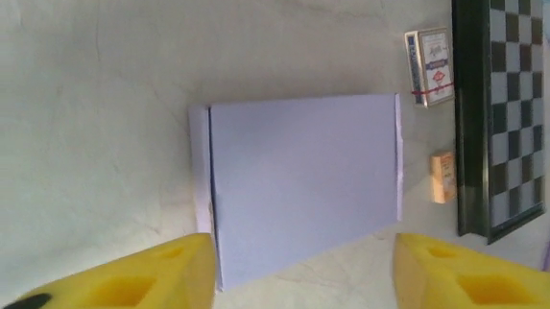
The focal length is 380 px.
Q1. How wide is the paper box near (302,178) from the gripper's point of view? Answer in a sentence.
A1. I'd estimate 13.1 cm.

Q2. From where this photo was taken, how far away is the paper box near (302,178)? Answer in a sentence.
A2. It's roughly 30.6 cm from the lens.

